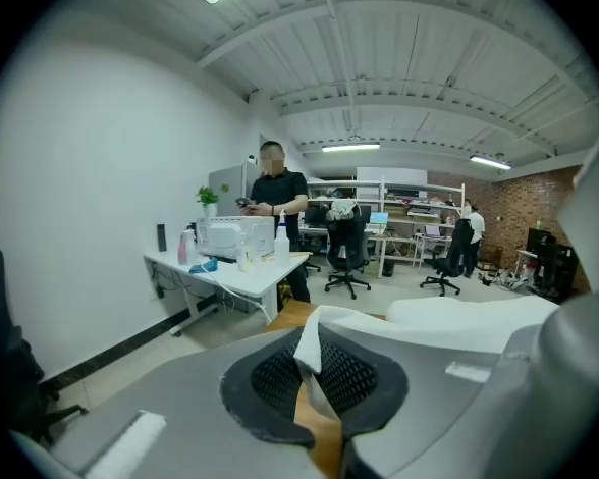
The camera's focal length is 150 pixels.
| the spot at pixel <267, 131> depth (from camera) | 6.3 ft |
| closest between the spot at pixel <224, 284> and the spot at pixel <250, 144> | the spot at pixel <224, 284> |
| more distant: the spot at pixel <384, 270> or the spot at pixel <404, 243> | the spot at pixel <404, 243> |
